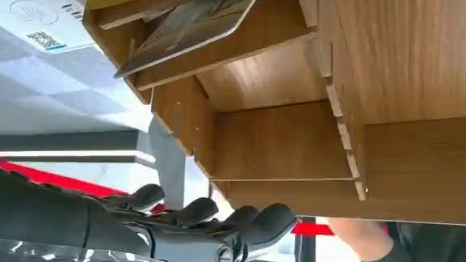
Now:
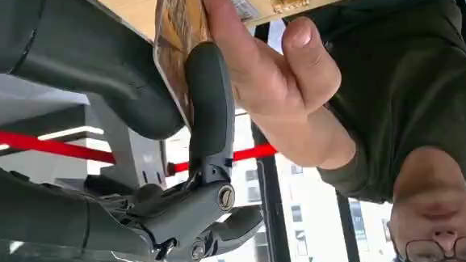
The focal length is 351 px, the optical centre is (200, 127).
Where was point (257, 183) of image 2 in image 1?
[292, 241]
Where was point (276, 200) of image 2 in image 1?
out of view
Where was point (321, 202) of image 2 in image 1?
out of view
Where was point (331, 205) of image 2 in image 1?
out of view
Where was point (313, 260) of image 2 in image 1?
out of view
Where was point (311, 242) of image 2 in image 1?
out of view
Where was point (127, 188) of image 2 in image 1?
hidden
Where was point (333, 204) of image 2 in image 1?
out of view
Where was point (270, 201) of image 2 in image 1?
out of view
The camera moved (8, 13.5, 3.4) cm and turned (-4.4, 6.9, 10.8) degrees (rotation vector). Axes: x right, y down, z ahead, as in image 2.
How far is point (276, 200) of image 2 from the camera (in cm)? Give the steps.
In image 1: out of view, so can't triangulate
Estimated depth: about 329.4 cm
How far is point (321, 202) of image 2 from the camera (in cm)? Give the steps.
In image 1: out of view, so can't triangulate
Estimated depth: about 314.6 cm
